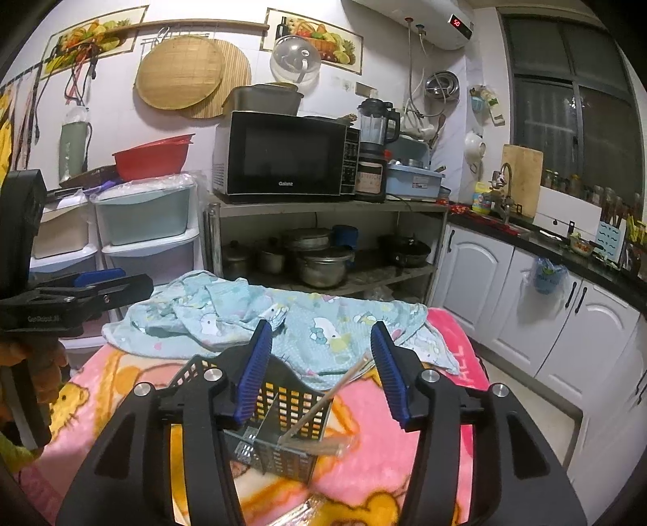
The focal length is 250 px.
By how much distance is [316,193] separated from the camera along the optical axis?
0.793 m

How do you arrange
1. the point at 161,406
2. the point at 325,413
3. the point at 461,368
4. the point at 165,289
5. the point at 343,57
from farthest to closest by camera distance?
the point at 343,57, the point at 165,289, the point at 461,368, the point at 325,413, the point at 161,406

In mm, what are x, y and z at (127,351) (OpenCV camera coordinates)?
(-387, 170, 362)

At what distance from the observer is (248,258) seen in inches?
39.42

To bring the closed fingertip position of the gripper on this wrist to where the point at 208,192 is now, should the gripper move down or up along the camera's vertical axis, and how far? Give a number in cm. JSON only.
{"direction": "up", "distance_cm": 25.8}

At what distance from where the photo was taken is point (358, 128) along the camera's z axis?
0.892 meters

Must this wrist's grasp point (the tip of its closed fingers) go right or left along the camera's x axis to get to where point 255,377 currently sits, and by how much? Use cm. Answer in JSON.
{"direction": "left", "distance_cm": 2.6}

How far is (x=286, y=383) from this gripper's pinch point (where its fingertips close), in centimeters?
14.7

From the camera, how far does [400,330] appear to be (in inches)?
19.54

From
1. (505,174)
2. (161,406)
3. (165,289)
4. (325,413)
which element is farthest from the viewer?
(505,174)

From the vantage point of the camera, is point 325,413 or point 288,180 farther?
point 288,180

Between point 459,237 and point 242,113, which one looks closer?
point 242,113

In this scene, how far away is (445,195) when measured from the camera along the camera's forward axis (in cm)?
128.0

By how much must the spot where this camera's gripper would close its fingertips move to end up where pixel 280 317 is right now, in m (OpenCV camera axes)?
(-0.082, 0.066, 0.355)

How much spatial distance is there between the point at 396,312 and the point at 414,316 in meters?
0.046

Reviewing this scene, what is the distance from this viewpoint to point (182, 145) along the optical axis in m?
0.595

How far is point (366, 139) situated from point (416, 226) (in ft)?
2.354

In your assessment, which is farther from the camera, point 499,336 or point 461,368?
point 499,336

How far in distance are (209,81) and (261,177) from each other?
544 millimetres

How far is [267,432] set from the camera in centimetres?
22.4

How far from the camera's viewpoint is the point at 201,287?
1.930 ft

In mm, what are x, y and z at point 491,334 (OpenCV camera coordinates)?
(916, 366, 1076)

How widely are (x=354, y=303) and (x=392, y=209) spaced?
1.720 feet

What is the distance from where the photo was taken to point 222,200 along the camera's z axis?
2.401 ft

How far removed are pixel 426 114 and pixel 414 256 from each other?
1014 millimetres

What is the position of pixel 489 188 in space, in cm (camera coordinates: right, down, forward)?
(115.5, -53.2, 136.5)

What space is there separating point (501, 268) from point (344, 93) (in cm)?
119.6
